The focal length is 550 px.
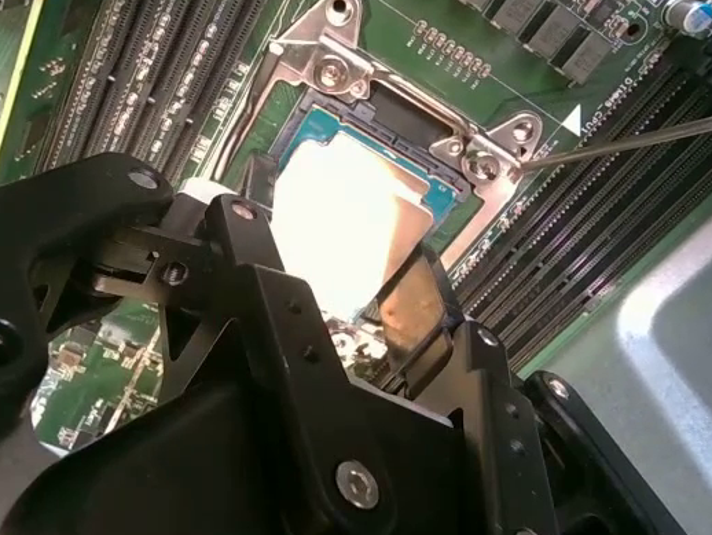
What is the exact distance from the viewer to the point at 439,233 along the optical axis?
15.5 cm

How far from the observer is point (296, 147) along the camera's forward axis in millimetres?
134

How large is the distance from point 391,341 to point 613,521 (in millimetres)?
64

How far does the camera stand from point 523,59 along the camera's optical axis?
5.11 inches

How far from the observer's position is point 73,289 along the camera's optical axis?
0.091 meters

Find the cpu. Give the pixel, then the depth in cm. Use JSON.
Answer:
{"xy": [345, 205], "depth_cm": 13.8}

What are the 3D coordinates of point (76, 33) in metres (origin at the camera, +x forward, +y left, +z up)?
(0.111, 0.061, 0.051)

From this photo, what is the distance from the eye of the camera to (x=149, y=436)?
0.206ft

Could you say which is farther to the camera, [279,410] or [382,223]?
[382,223]

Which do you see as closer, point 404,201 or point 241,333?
point 241,333

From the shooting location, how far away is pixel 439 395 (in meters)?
0.114

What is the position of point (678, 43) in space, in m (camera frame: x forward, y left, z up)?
(0.129, -0.076, 0.053)

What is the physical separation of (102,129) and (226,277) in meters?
0.065

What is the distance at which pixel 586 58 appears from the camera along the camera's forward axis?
0.414 ft

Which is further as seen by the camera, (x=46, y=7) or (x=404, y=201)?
(x=404, y=201)

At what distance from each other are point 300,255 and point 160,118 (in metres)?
0.049

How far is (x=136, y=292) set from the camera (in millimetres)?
97

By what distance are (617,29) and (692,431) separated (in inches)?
3.93
